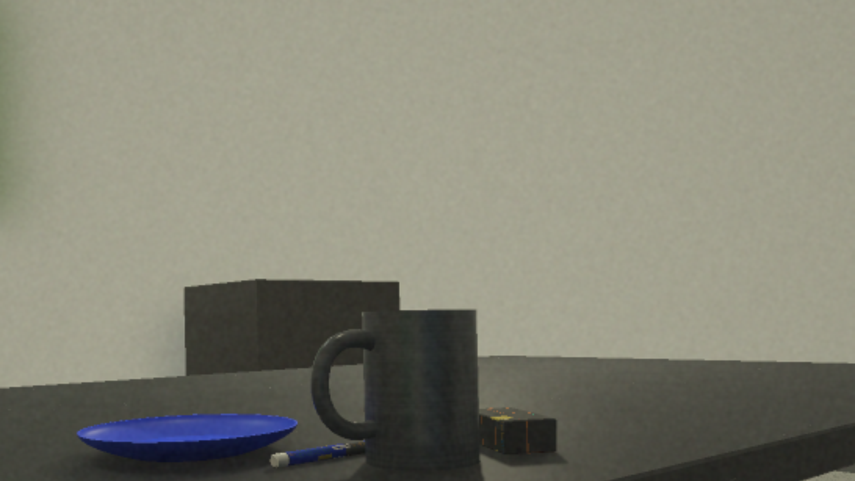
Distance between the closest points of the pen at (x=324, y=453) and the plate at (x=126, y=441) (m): 0.021
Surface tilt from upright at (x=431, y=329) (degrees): 0
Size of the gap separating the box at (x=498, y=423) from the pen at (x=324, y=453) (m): 0.059
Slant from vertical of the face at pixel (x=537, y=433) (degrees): 0
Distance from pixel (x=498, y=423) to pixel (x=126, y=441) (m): 0.247
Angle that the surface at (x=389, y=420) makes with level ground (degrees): 90
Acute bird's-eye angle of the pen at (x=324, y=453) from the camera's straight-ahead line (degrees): 43
